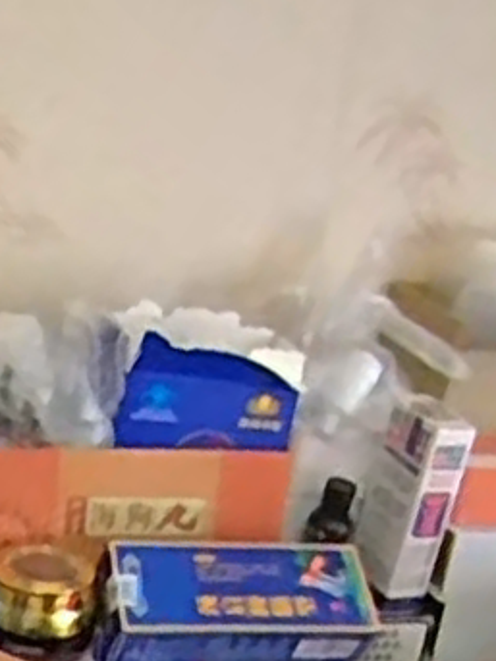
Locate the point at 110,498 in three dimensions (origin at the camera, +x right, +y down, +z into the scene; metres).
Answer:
(-0.081, 0.099, 0.705)

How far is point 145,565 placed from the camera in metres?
0.663

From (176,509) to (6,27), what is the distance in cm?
32.1

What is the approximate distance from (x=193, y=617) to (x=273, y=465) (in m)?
0.124

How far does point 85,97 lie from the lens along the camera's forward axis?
80.5cm

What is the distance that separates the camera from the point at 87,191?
2.623ft

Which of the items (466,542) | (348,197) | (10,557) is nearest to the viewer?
(10,557)

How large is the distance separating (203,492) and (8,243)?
20.4cm

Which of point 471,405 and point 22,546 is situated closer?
point 22,546

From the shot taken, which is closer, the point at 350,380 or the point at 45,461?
the point at 45,461

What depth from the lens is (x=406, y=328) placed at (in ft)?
2.619

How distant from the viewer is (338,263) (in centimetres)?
86.9

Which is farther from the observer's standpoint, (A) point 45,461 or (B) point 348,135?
(B) point 348,135

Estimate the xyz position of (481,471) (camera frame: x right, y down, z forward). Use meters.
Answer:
(0.148, 0.090, 0.778)

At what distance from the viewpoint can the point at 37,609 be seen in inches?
25.09

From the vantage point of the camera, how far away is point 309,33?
84.2cm

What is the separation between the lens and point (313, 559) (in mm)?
703

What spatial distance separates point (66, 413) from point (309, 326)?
0.632 ft

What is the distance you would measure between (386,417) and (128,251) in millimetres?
203

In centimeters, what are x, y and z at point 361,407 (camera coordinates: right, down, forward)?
(7.5, 5.2, 80.5)

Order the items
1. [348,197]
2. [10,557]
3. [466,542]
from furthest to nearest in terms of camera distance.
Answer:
[348,197] > [466,542] > [10,557]

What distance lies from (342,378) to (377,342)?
3.2 centimetres

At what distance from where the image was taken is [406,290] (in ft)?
2.857
